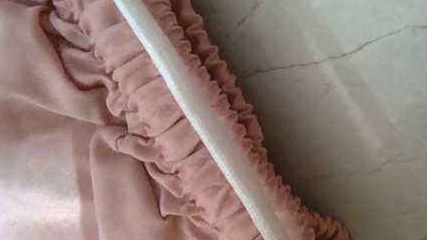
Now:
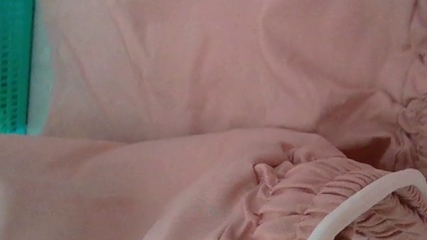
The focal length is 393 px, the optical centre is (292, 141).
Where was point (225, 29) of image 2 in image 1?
out of view
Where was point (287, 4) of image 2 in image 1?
out of view
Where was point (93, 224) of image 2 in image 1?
out of view
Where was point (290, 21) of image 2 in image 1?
out of view
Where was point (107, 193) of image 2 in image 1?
out of view
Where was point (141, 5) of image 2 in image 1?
out of view
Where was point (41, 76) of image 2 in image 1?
out of view
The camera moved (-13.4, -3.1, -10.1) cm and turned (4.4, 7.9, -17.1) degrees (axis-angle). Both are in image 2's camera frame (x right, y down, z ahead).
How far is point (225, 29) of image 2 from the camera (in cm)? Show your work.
Match in image 1: out of view, so can't triangulate
Estimated depth ≈ 29.8 cm
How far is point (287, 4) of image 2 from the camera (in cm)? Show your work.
Match in image 1: out of view, so can't triangulate
Estimated depth ≈ 24.0 cm
